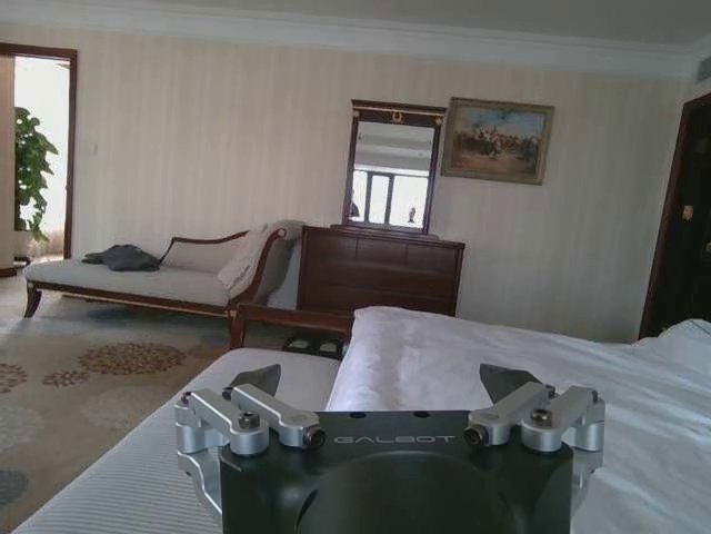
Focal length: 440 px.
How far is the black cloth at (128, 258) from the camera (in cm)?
334.2
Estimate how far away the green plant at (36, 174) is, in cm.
459.8
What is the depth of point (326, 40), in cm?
343.1
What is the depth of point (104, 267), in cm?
313.4
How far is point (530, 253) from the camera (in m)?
3.508
